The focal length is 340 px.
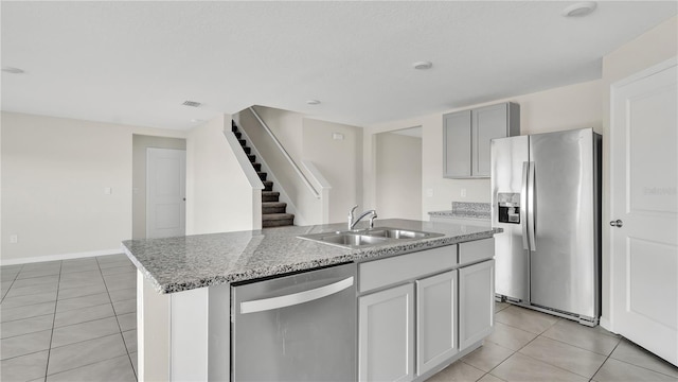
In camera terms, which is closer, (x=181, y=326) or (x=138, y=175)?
(x=181, y=326)

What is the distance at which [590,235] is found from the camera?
2984 millimetres

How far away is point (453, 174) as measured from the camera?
4.49 meters

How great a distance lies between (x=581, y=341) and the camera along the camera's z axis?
8.75 ft

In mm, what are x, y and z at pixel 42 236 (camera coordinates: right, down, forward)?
(-4692, 713, 5379)

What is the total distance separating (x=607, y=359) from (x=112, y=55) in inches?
175

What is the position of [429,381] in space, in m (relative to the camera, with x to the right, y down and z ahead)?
(0.55, 1.16, 2.07)

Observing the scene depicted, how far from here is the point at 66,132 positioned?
218 inches

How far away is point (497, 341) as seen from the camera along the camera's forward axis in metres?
2.64

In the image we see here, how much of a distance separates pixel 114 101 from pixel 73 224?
260 centimetres

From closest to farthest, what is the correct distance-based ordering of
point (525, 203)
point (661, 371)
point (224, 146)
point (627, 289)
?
point (661, 371) < point (627, 289) < point (525, 203) < point (224, 146)

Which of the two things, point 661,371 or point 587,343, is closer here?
point 661,371

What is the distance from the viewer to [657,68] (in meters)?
2.38

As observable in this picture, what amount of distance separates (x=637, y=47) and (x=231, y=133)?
471 cm

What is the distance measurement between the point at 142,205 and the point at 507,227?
6.42m

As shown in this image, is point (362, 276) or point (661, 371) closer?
point (362, 276)

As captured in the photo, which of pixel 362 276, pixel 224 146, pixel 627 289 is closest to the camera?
pixel 362 276

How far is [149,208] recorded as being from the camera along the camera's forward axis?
671 cm

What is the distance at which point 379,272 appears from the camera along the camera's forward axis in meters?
1.74

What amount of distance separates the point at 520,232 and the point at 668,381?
1.52m

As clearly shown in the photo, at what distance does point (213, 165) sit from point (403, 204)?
3.72m

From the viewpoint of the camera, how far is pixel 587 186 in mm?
2982

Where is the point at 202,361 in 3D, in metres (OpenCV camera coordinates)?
(-0.48, 0.60, 1.19)
